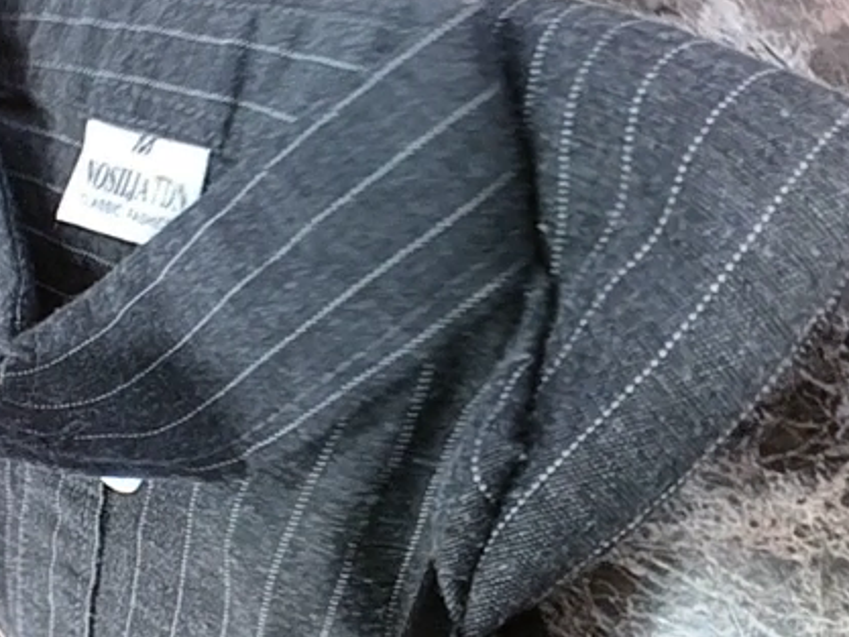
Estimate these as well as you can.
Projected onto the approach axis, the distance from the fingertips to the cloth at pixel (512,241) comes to 4.7 centimetres.
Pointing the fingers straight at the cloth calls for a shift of 0.6 centimetres right and 3.1 centimetres up.
